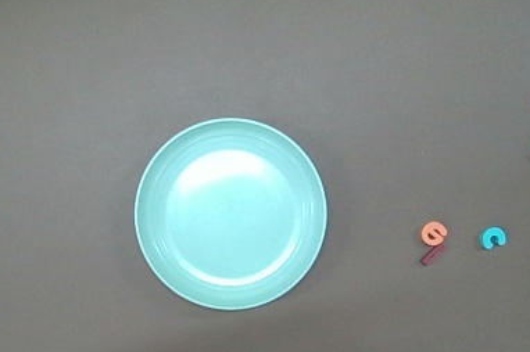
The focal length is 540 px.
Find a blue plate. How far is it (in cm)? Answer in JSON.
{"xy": [231, 211], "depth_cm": 57.5}
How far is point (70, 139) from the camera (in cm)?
57.6
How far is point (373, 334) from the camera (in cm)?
58.8
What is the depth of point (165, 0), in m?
0.56
